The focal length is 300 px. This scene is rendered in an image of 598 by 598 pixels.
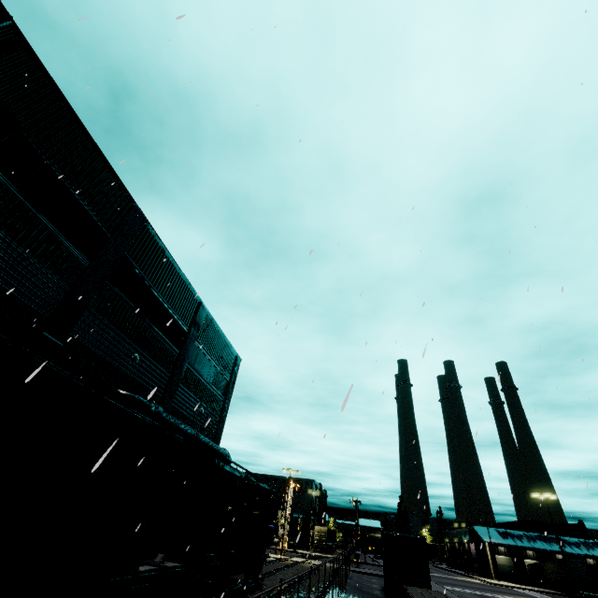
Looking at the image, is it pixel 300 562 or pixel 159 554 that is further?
pixel 300 562

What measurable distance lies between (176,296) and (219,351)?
284 inches

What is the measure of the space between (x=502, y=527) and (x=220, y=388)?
72.2 meters

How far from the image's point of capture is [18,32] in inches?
394

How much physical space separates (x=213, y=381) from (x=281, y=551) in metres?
30.1

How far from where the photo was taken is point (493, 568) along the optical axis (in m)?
57.9

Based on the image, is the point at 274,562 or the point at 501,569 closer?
the point at 274,562

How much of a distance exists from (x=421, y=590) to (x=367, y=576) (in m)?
28.3

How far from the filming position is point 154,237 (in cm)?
1683

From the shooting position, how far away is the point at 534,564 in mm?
54531

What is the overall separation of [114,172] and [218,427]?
1889cm

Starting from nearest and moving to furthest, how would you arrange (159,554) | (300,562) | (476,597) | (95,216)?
1. (159,554)
2. (95,216)
3. (476,597)
4. (300,562)

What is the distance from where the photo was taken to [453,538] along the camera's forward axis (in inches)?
3007

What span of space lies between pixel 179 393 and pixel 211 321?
236 inches

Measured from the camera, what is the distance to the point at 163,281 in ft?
57.4

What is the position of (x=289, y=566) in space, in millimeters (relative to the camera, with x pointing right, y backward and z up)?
(-947, -28875, -25852)

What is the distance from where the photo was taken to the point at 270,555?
3888 centimetres

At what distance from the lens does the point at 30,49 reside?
10359mm

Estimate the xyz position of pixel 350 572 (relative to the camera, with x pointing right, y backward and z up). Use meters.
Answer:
(6.05, -34.88, -31.88)

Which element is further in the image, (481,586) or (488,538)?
(488,538)

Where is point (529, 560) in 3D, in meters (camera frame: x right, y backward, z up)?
(44.68, -58.00, -50.66)

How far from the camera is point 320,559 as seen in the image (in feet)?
156

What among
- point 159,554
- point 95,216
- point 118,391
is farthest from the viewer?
point 95,216
